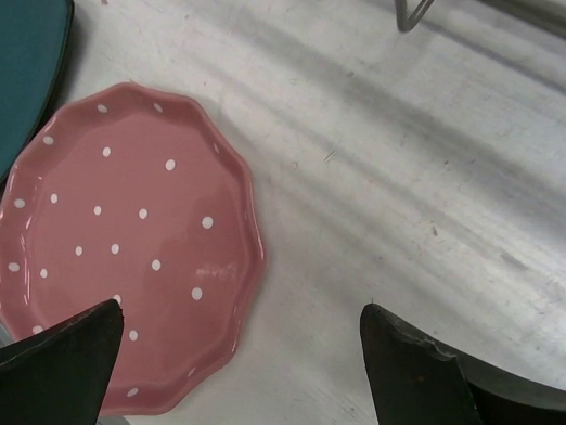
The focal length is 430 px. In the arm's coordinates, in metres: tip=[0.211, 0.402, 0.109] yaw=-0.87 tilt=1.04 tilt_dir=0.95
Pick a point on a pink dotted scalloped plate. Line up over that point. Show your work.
Pink dotted scalloped plate: pixel (126, 206)
Spot straight below the gripper: (308, 313)
Error right in the image ~ -0.113 m
Error up in the image ~ 0.064 m
Image right, in the arm's axes = (cos(yaw), sin(yaw)) = (cos(-0.87), sin(-0.87)) = (0.645, -0.764)
Image up, in the arm's axes = (-sin(yaw), cos(yaw)) = (0.764, 0.645)
Move = error right * image right + error up * image up = -0.113 * (0.645, -0.764) + 0.064 * (0.764, 0.645) = (-0.024, 0.128) m
Goal = tip + move = (0.211, 0.402) + (-0.024, 0.128) = (0.187, 0.530) m
Length of the move = sqrt((-0.024)**2 + 0.128**2) = 0.130 m
Lined up to begin with (within 0.02 m)? 0.130 >= 0.02, so no
